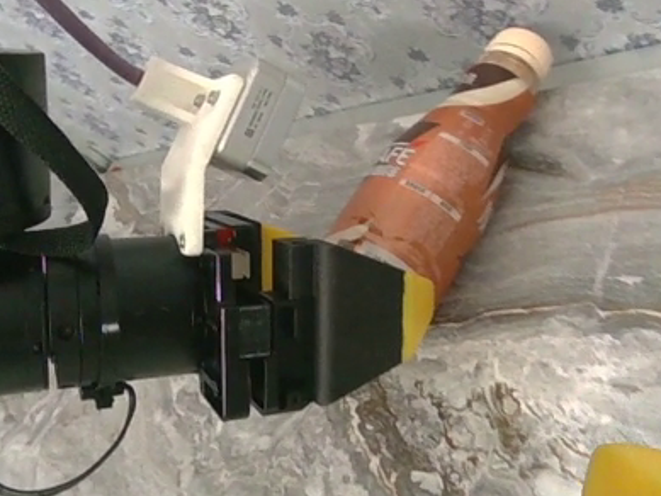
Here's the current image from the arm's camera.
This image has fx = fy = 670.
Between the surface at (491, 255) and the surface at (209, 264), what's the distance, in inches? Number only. 5.7
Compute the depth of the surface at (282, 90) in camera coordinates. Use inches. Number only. 9.9
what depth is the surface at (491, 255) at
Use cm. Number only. 31.8
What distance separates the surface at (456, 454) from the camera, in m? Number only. 0.279
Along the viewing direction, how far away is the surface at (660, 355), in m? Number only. 0.249
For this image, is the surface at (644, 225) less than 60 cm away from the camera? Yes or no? Yes.
